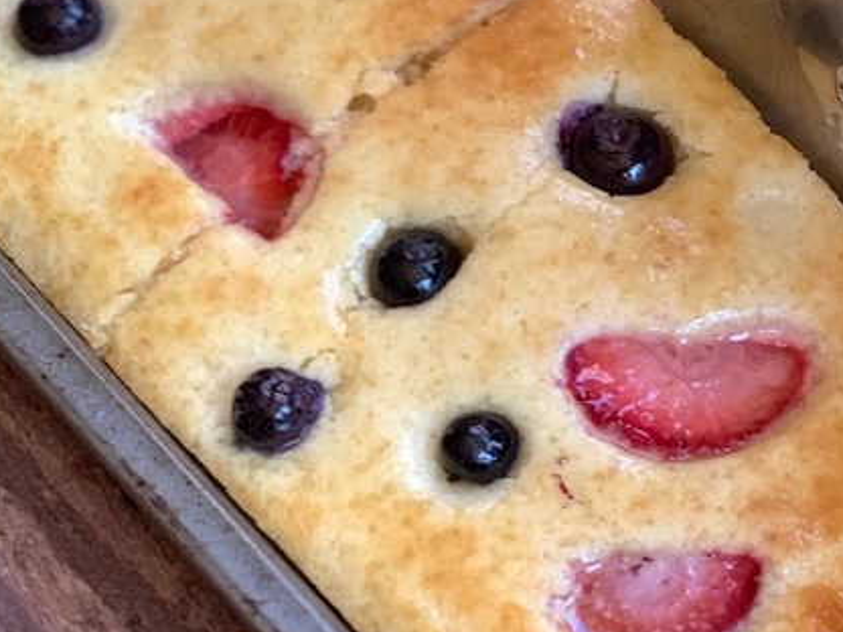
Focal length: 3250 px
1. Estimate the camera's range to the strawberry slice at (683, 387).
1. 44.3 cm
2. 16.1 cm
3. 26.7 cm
1
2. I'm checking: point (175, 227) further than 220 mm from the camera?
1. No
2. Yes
2
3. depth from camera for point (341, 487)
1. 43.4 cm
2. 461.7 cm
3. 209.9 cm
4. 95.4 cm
1
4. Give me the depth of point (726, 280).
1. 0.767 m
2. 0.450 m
2
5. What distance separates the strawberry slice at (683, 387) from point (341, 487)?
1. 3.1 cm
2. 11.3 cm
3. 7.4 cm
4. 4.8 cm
4
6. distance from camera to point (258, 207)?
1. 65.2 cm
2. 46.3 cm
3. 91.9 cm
2
